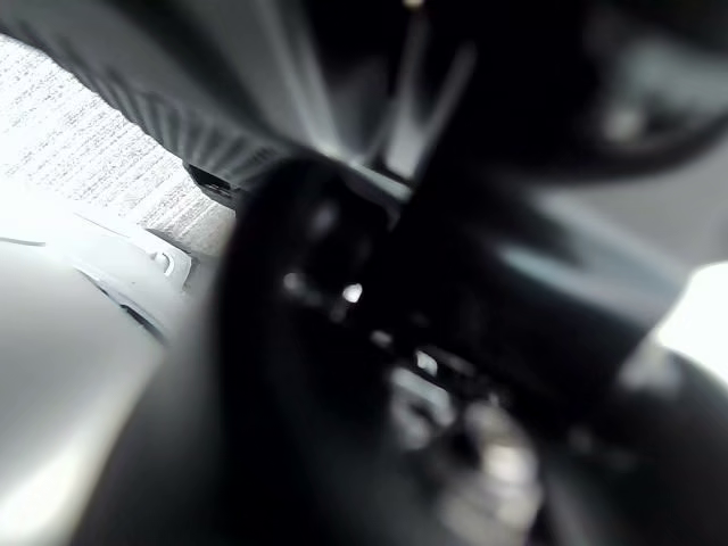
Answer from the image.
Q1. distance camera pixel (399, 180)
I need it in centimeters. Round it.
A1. 6 centimeters from the camera.

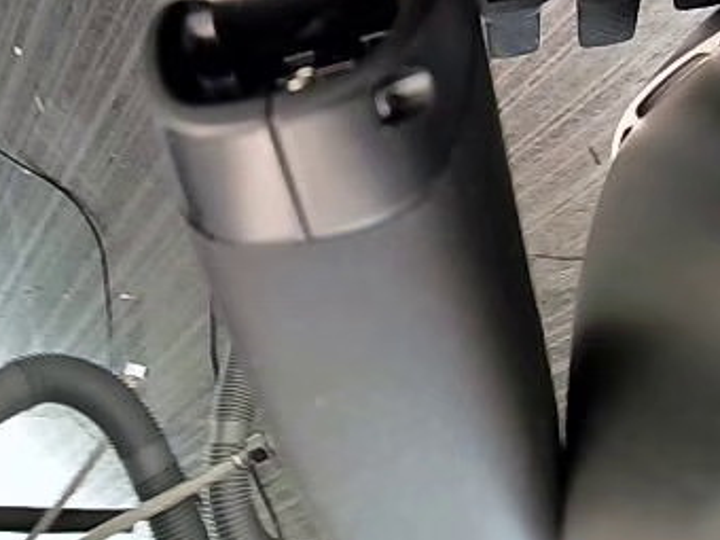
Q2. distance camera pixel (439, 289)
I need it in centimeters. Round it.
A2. 5 centimeters from the camera.

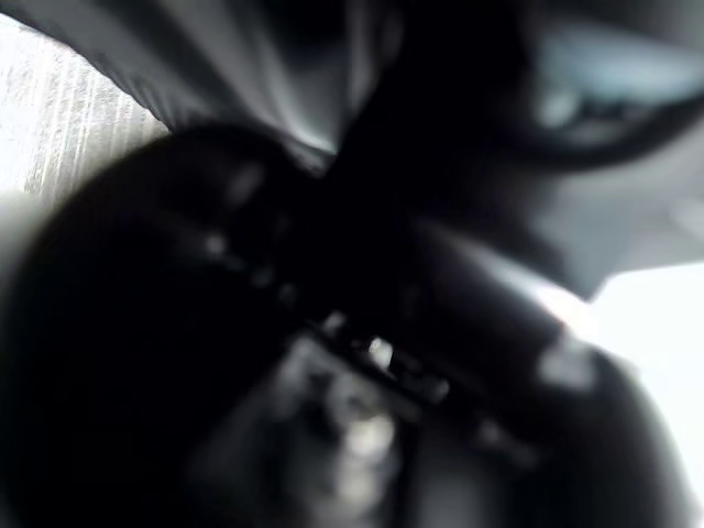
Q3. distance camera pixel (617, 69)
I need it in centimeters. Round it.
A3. 6 centimeters from the camera.

